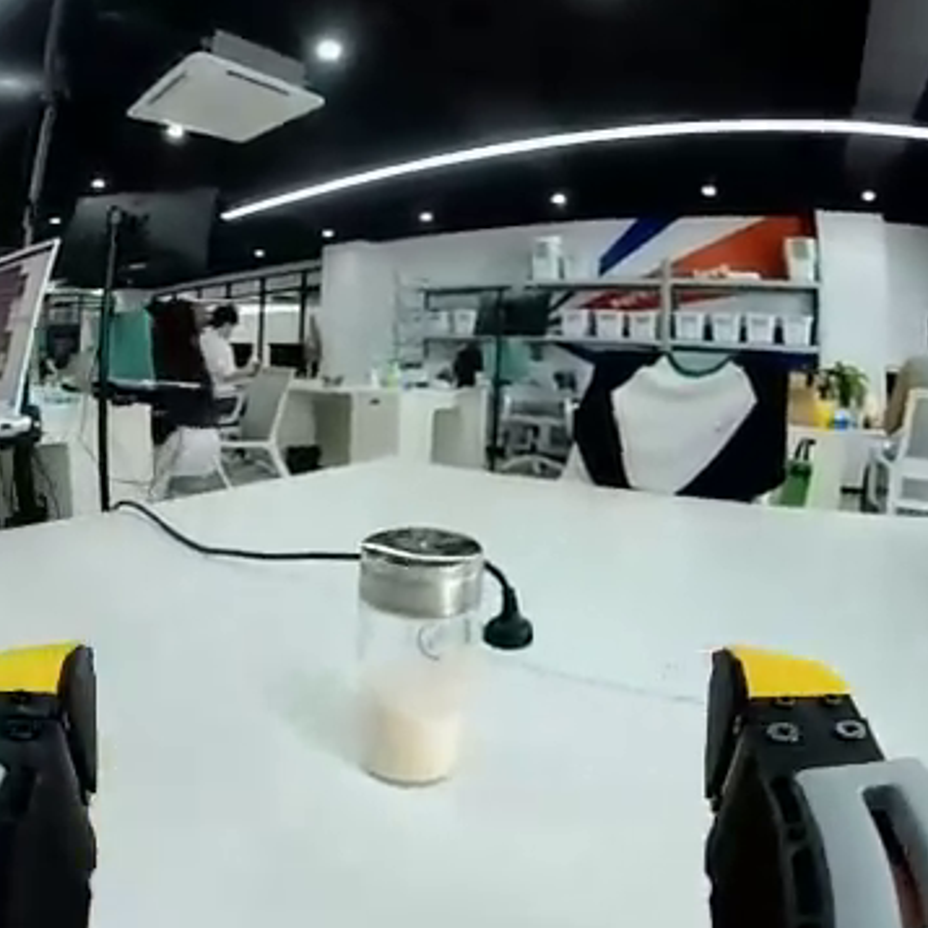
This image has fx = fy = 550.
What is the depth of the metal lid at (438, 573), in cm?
22.9
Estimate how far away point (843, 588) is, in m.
0.397
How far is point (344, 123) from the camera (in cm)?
395.0
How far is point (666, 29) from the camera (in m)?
2.342
